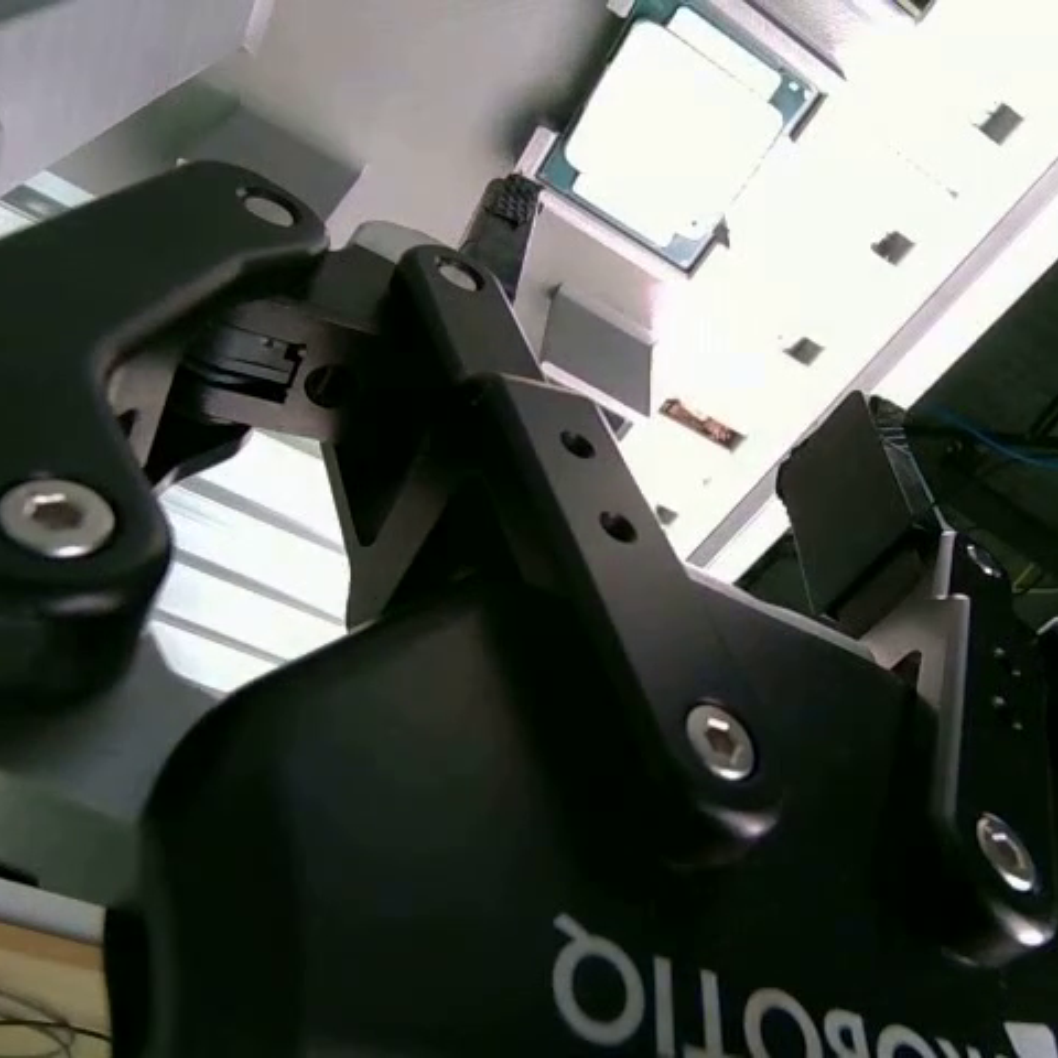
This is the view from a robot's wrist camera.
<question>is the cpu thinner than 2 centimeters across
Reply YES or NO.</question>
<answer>NO</answer>
